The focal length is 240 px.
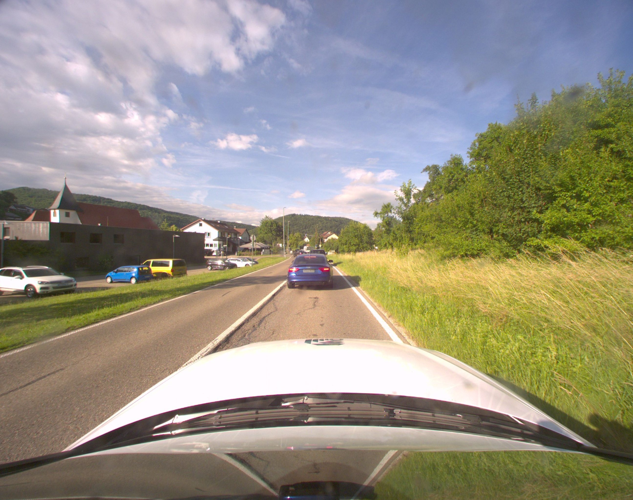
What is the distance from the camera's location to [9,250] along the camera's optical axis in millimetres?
20738

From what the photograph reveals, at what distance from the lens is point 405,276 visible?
9.58 metres

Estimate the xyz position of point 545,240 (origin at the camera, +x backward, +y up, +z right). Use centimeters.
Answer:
(-710, 23, 673)

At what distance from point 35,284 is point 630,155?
83.4ft

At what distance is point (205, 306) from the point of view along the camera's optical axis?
6.45 m

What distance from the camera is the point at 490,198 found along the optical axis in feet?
29.2

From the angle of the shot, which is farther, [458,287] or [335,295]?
[335,295]

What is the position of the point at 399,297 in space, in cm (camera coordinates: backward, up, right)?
(-664, -135, 221)

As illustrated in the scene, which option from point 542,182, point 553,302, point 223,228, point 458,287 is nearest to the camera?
point 553,302

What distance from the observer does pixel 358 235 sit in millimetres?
41332

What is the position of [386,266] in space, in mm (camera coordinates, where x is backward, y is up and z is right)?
(-12877, -990, 3551)

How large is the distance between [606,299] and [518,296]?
1.18 meters

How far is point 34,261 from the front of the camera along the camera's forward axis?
2118 centimetres

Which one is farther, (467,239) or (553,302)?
(467,239)

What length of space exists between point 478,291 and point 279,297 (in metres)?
5.54

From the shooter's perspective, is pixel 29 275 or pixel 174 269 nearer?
pixel 29 275

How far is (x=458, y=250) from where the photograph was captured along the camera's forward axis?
1083 centimetres

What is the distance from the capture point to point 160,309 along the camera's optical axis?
6.32 meters

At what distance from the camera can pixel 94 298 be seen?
30.8 ft

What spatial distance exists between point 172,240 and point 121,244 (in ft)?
26.5

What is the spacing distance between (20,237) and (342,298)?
30284 mm

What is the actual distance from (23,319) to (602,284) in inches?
525

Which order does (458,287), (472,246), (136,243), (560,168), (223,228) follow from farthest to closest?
1. (223,228)
2. (136,243)
3. (472,246)
4. (560,168)
5. (458,287)
